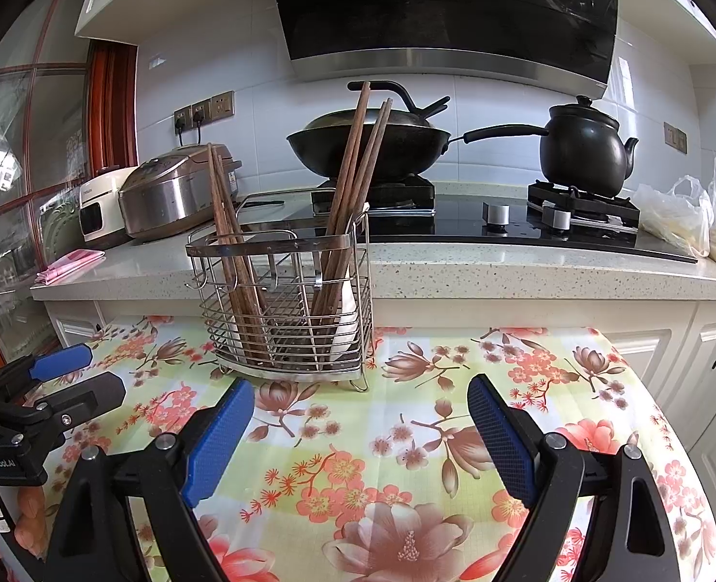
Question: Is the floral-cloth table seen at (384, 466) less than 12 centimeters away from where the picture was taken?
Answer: no

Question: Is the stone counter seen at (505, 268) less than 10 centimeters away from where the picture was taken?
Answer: no

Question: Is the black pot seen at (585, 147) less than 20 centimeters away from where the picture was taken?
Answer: no

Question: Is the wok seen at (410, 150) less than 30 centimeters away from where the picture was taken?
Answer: no

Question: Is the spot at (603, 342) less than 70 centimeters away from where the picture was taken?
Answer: yes

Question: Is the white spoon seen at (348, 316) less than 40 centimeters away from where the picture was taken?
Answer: yes

